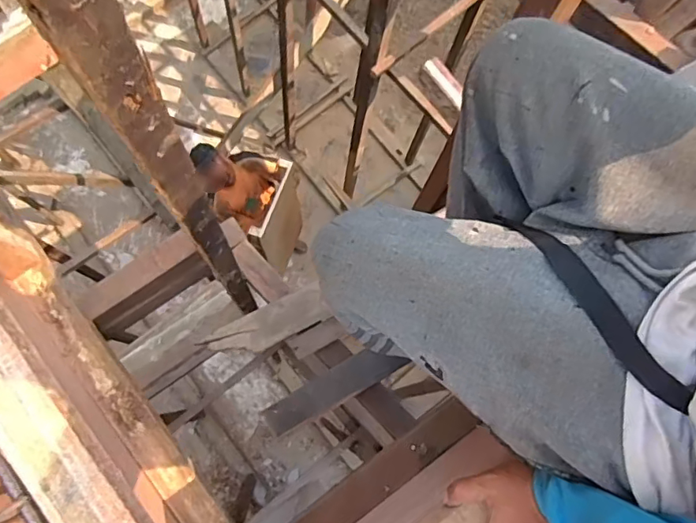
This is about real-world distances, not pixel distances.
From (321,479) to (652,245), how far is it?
8.317ft

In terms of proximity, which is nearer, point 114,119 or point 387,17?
point 114,119

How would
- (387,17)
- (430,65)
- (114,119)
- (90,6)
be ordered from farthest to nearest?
(387,17)
(430,65)
(114,119)
(90,6)

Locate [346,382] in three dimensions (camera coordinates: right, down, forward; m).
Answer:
(-0.005, 0.210, 0.901)

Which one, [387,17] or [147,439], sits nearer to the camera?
[147,439]

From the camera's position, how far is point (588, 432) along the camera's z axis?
17.72 inches

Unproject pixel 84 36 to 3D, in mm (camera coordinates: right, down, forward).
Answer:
(-145, -123, 285)

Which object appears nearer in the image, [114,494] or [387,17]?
[114,494]

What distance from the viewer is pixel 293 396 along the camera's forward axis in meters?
0.88

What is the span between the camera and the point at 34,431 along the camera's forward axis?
20.31 inches

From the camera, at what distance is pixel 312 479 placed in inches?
103.25

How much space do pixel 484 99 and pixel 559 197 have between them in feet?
0.41

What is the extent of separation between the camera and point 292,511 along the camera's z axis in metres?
2.21

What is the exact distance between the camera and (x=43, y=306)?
0.80 metres

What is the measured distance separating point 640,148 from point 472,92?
165mm

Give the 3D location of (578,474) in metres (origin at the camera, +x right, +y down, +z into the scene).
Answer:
(0.200, 0.186, 0.468)

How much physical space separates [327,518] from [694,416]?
0.62m

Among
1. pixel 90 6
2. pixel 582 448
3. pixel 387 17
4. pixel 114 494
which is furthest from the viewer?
pixel 387 17

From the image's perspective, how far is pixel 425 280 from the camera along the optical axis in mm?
495

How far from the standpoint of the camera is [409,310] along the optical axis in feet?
1.64

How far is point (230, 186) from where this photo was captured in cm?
277.4

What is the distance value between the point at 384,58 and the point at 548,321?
1.93 meters

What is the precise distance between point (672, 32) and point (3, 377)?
136.5 cm
